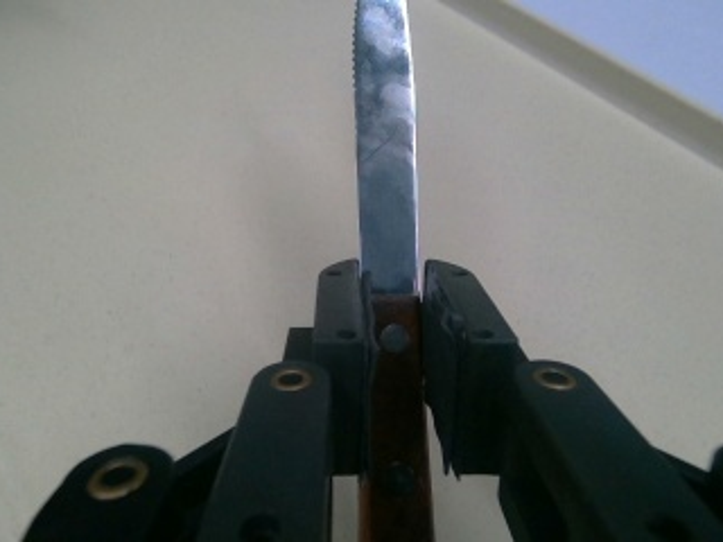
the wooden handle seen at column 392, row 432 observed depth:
8.2 centimetres
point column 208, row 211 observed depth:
16.6 centimetres
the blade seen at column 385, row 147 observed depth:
9.4 centimetres
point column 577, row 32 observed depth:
23.8 centimetres
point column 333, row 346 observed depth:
7.4 centimetres
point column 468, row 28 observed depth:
23.1 centimetres
